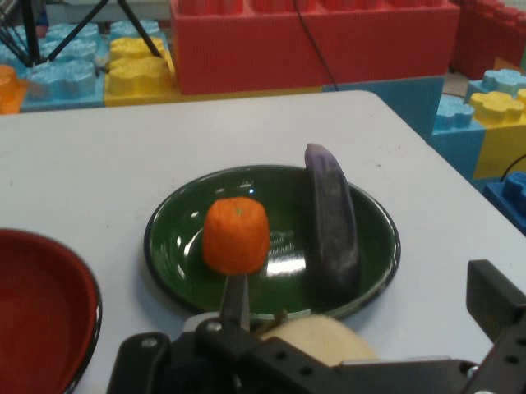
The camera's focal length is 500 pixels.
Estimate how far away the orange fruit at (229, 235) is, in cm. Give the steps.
True size ≈ 5.9 cm
Endpoints: (203, 235), (269, 235)
Size in the image = 269 − 203 = 66 px
Distance from the camera = focal length × true size ÷ size in the image = 500 × 5.9 ÷ 66 = 44.7 cm
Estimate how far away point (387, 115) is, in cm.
72.9
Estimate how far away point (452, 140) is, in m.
1.25
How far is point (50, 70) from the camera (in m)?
1.03
